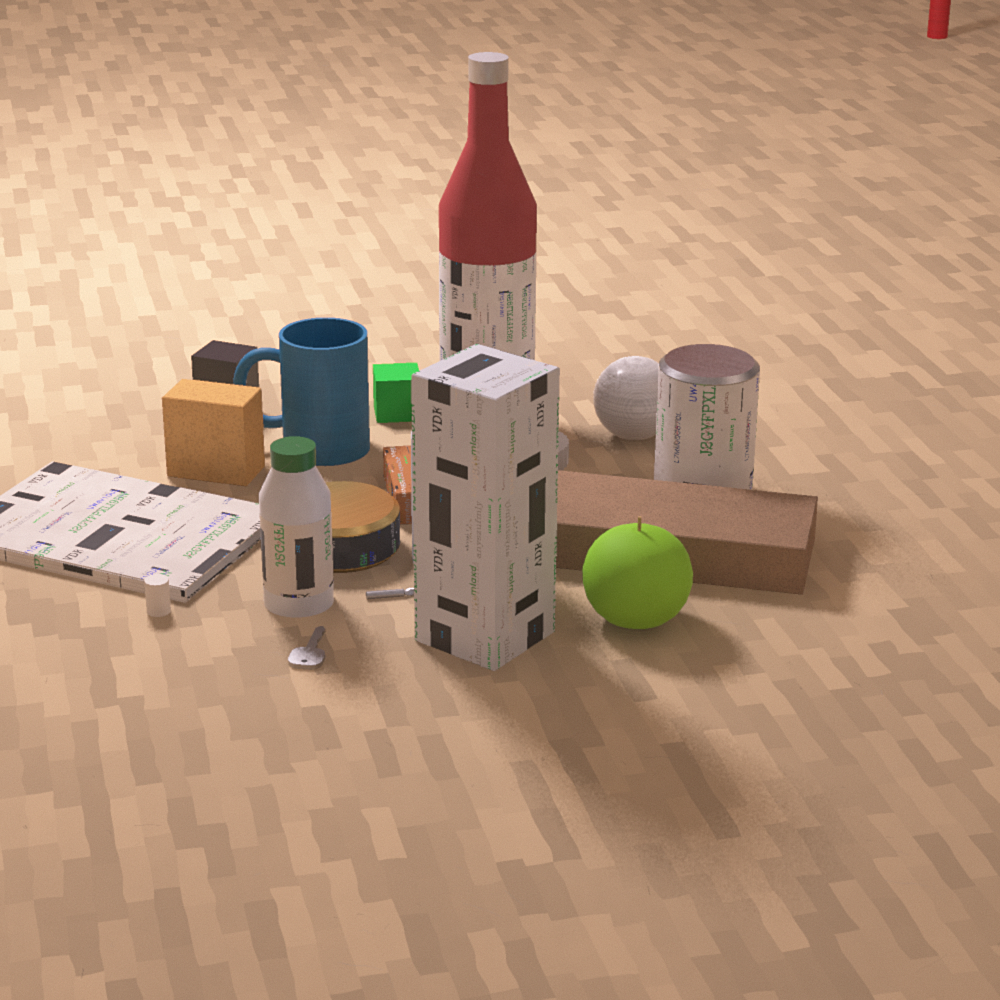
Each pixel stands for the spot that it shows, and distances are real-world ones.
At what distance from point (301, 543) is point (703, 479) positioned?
0.322m

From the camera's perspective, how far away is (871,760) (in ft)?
4.255

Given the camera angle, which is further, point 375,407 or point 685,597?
point 375,407

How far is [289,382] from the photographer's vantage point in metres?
1.654

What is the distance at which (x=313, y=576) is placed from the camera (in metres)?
1.443

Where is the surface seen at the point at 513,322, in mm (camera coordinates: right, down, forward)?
(10, -137, 1671)

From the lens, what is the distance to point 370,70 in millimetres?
2763

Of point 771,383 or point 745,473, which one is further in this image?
point 771,383

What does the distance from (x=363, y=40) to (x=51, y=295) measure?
1.019 meters

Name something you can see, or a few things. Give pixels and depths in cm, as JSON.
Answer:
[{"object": "bottle", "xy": [487, 229], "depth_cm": 163.2}, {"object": "block", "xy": [393, 391], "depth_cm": 173.8}]

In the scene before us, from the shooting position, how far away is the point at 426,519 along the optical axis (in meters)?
1.379

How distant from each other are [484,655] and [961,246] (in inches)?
37.94

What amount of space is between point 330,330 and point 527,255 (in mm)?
167

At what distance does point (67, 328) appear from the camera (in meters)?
1.935

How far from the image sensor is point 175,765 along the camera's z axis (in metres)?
1.287

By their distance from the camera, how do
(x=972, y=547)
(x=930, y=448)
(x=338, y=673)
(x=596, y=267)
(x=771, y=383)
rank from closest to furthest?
(x=338, y=673) → (x=972, y=547) → (x=930, y=448) → (x=771, y=383) → (x=596, y=267)

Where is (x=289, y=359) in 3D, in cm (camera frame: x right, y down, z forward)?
(-16.0, -10.7, 164.5)

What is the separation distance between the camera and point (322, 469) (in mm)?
1667
